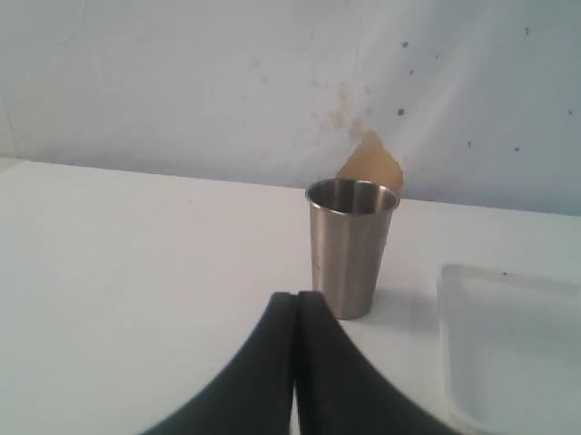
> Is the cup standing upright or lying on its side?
The cup is standing upright.
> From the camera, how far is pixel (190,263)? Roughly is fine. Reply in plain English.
It's 530 mm away.
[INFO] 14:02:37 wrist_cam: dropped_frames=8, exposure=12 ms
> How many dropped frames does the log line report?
8 frames
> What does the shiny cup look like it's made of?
It looks like it's made of metal, probably stainless steel.
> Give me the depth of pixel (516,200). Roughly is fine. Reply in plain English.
I'd estimate 744 mm.
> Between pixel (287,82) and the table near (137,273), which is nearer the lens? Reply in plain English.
The table near (137,273) is nearer.
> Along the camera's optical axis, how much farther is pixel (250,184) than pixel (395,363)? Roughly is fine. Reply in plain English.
384 mm more distance.
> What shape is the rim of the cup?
The rim of the cup is round.
